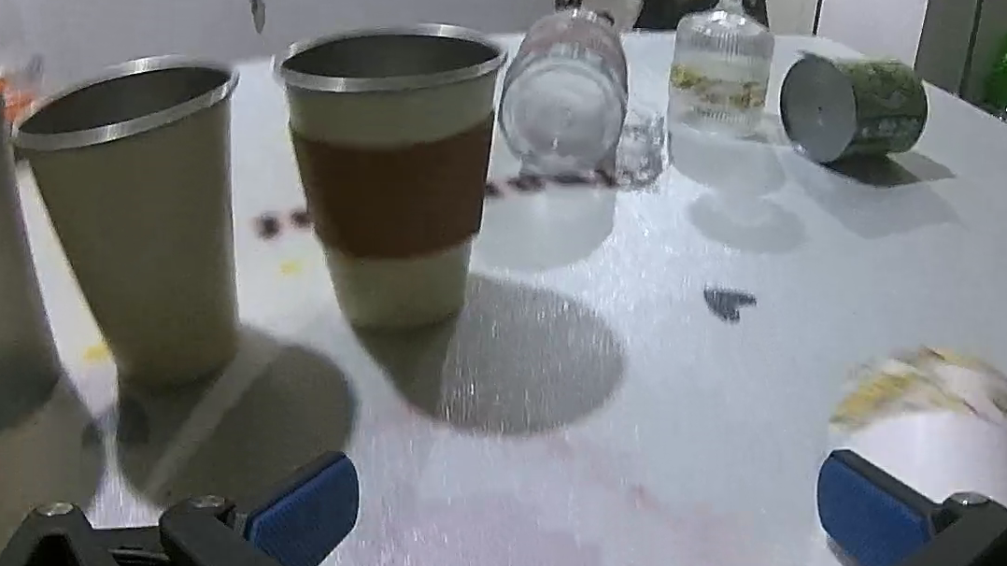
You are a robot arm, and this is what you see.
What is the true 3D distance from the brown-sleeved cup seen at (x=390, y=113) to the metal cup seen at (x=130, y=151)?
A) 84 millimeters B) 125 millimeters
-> A)
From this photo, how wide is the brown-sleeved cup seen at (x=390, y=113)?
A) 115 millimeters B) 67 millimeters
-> B)
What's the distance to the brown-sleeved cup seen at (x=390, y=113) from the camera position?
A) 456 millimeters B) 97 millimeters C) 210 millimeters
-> C)
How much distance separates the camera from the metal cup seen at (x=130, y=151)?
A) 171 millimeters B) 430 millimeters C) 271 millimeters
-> A)
